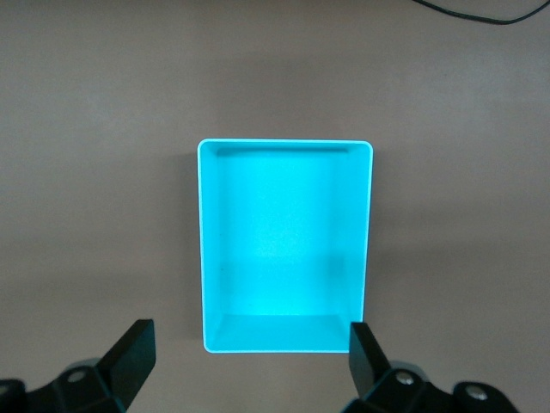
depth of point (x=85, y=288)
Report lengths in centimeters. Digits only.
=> 58.1
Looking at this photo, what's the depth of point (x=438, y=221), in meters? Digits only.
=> 0.571
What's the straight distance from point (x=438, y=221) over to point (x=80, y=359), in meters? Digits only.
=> 0.686
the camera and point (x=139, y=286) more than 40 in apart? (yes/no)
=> no
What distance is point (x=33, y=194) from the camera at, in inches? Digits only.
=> 21.8
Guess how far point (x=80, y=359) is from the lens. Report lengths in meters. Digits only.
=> 0.600
